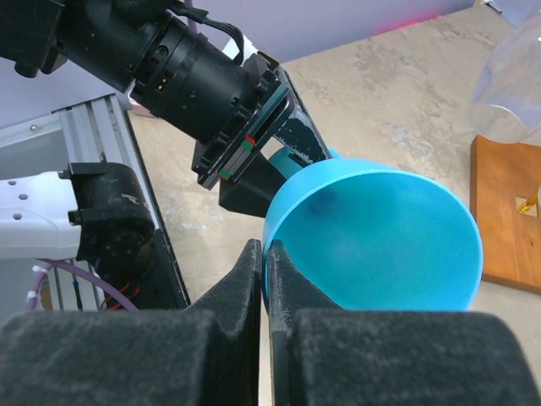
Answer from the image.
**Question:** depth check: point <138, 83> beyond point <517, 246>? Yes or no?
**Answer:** no

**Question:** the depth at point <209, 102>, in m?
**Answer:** 0.217 m

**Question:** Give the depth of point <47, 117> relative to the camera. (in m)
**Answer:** 0.559 m

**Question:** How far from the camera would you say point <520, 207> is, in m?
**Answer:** 0.451 m

